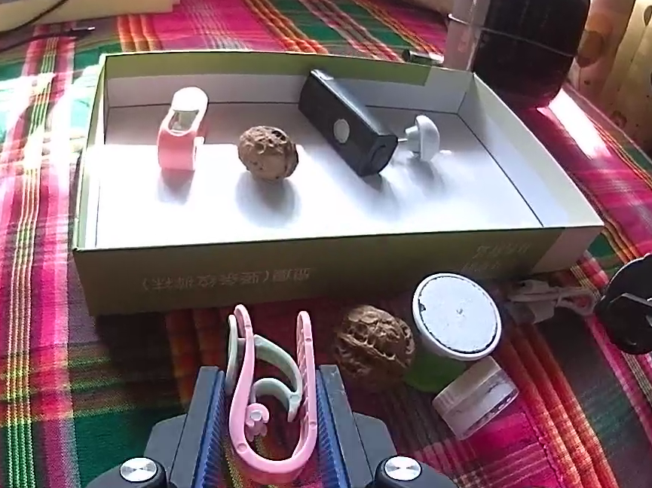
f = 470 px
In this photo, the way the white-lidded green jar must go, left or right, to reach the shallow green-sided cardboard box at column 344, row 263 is left.
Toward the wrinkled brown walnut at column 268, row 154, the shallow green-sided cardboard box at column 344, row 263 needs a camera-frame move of 27 mm left, 49 mm up and 39 mm forward.
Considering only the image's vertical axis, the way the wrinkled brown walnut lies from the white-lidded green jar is up.
